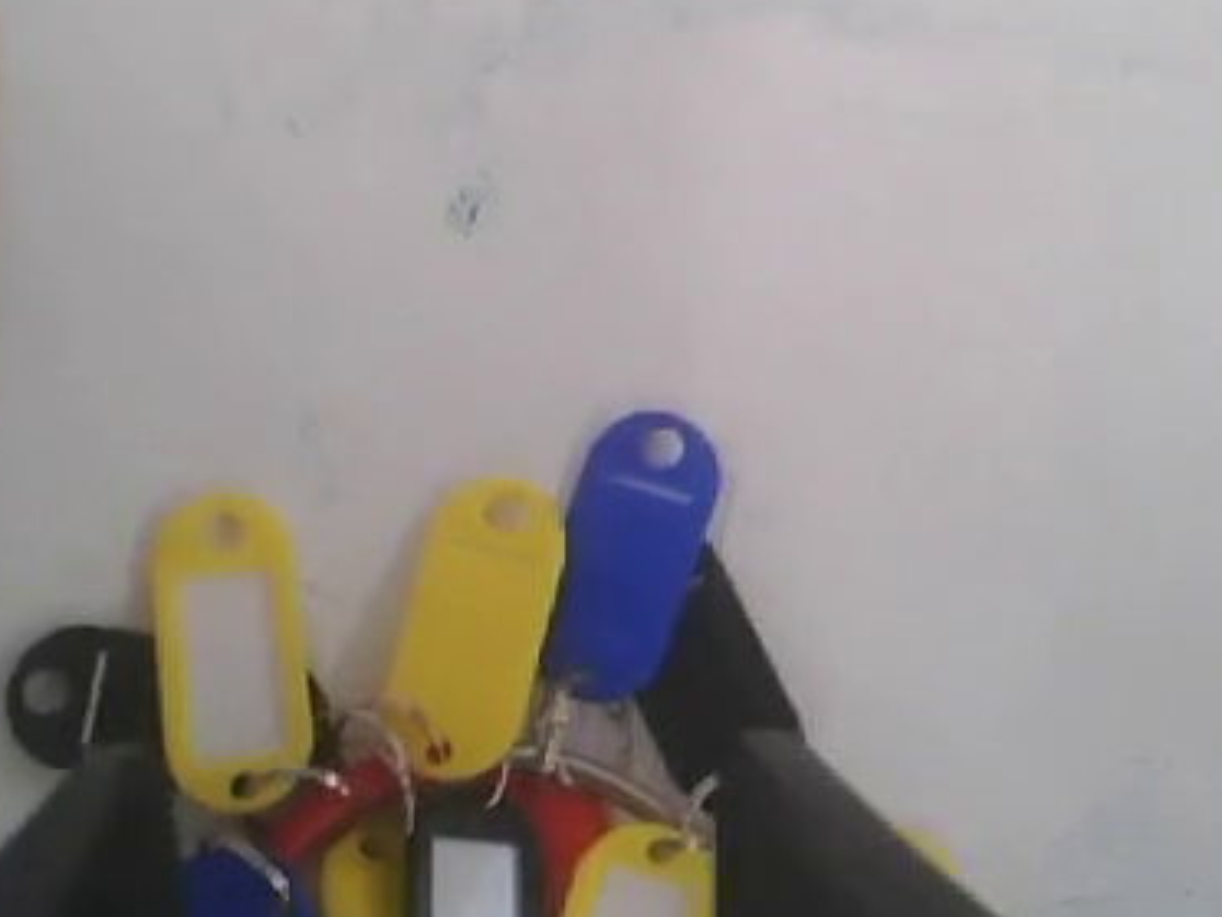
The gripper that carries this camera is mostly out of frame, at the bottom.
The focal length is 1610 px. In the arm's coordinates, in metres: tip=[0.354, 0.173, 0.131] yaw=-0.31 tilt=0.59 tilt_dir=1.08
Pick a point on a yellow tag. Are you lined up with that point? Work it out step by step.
Yellow tag: pixel (638, 908)
Going straight down, the gripper lands at: (312, 841)
Gap right in the picture ~ 0.048 m
Gap up in the picture ~ -0.009 m
Picture right, in the arm's axes = (cos(yaw), sin(yaw)) = (cos(-0.31), sin(-0.31)) = (0.952, -0.305)
Picture up, in the arm's axes = (-sin(yaw), cos(yaw)) = (0.305, 0.952)
Move = gap right * picture right + gap up * picture up = 0.048 * (0.952, -0.305) + (-0.009) * (0.305, 0.952) = (0.043, -0.023) m
Goal = tip + move = (0.354, 0.173) + (0.043, -0.023) = (0.397, 0.150) m
Distance to move = sqrt(0.043**2 + (-0.023)**2) = 0.049 m
Lined up (within 0.02 m)? 0.049 >= 0.02, so no
